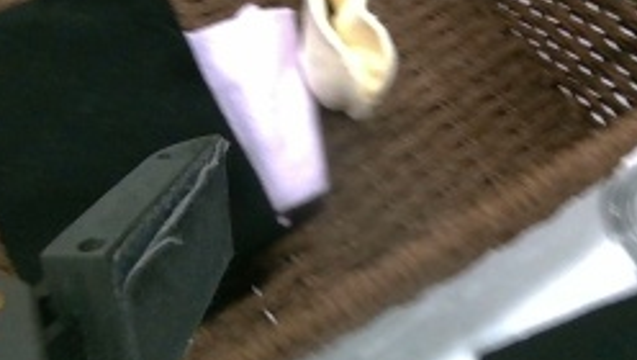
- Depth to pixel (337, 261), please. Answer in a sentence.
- The distance from the camera to pixel (337, 261) is 24.5 cm.
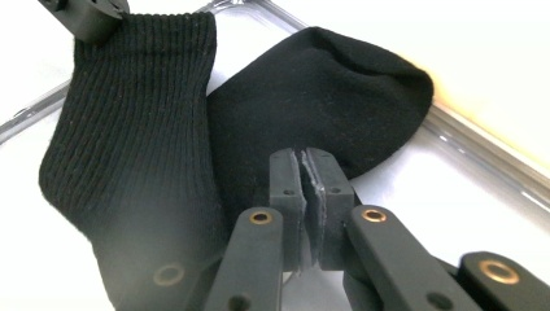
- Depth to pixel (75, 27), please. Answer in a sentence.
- The distance from the camera to pixel (75, 27) is 12.5 cm.
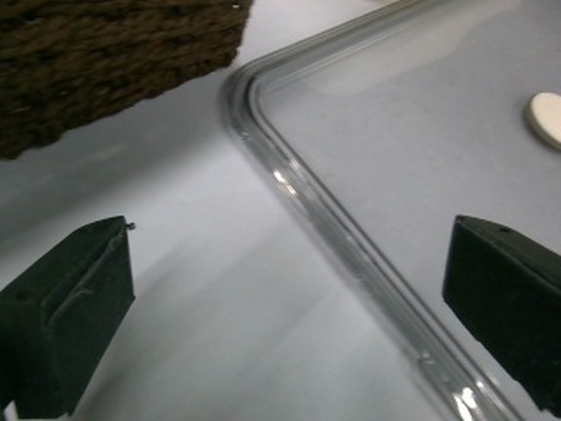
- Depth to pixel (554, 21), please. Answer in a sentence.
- The distance from the camera to pixel (554, 21) is 25.9 cm.
